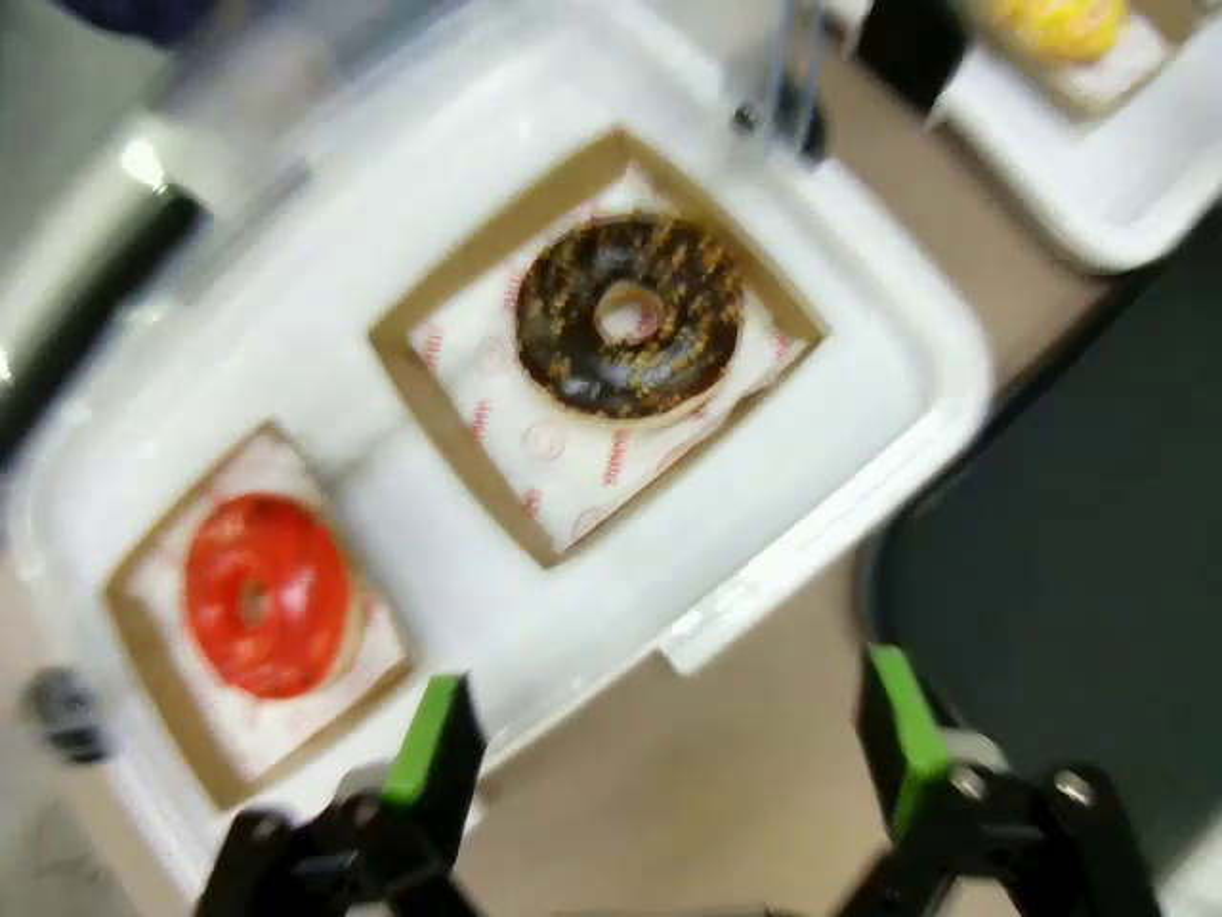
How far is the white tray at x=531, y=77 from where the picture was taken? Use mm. Roughly 321 millimeters.
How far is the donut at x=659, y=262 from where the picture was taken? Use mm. Roughly 265 millimeters.
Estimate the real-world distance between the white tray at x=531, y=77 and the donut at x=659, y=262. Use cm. ~15 centimeters
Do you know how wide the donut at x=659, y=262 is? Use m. Looks like 0.09 meters.
